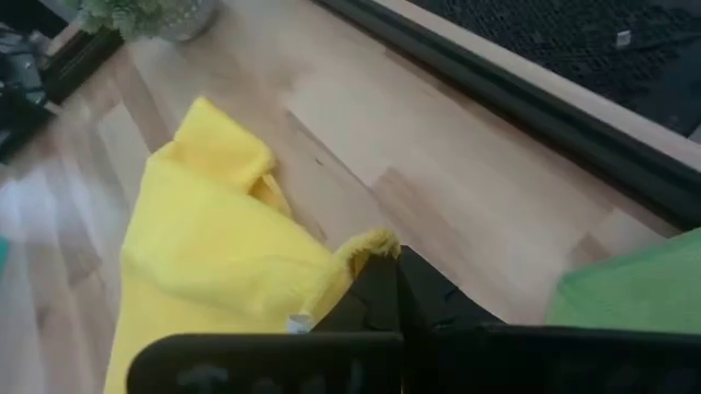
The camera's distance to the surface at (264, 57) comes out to 35 centimetres.
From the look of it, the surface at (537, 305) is 19 centimetres from the camera.
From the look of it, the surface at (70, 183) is 39 centimetres from the camera.
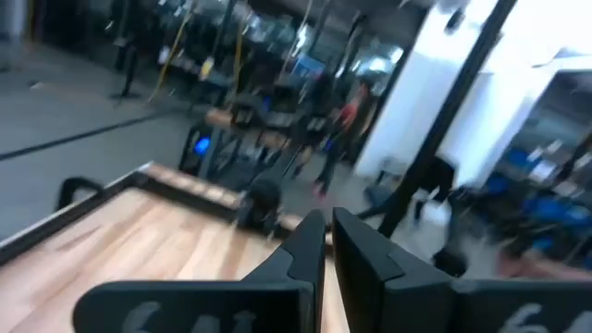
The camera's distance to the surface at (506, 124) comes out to 366 centimetres.
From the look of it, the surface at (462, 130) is 390 centimetres from the camera.
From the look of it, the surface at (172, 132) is 379 centimetres from the camera.
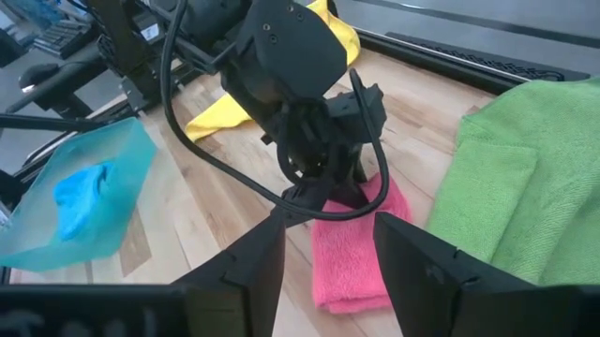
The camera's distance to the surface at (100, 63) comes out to 91 centimetres.
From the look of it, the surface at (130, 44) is 59 centimetres from the camera.
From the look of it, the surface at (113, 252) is 45 centimetres from the camera.
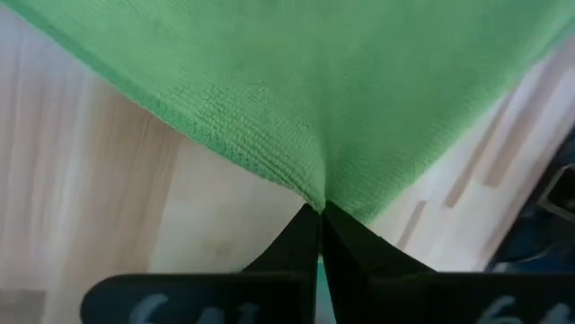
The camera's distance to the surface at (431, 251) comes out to 25 centimetres.
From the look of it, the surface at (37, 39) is 11 centimetres from the camera.
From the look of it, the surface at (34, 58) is 11 centimetres from the camera.
